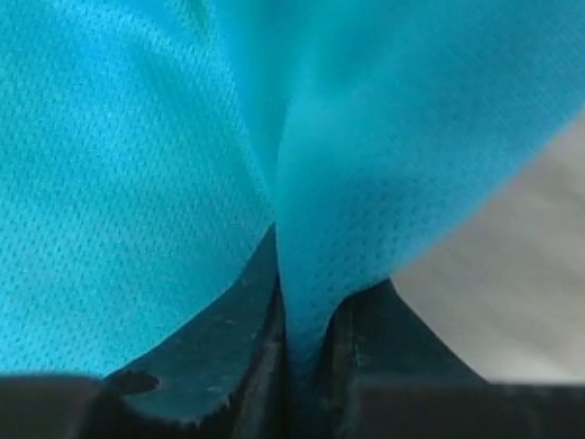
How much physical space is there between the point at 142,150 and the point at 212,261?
0.029 meters

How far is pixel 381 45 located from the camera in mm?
133

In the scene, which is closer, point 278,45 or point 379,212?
point 379,212

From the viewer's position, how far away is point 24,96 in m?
0.159

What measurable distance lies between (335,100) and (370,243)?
0.095 ft

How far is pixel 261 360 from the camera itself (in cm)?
8.5

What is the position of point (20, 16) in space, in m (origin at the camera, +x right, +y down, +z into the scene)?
(-0.054, -0.041, 0.154)

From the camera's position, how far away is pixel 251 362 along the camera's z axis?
83mm

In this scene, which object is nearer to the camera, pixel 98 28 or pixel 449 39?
pixel 449 39

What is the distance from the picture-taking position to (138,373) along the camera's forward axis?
0.080 m

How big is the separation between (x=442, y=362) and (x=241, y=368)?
0.070 ft

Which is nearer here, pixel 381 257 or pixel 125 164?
pixel 381 257

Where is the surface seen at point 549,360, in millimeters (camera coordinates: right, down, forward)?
(69, 38, 203)

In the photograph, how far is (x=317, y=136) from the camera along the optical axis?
0.127m

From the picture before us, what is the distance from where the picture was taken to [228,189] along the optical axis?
0.164 meters

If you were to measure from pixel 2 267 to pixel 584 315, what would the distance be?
14.3 centimetres

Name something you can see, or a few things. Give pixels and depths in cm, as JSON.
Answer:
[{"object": "cloth", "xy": [4, 35], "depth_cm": 15.5}]

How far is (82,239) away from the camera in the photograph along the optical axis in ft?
0.563
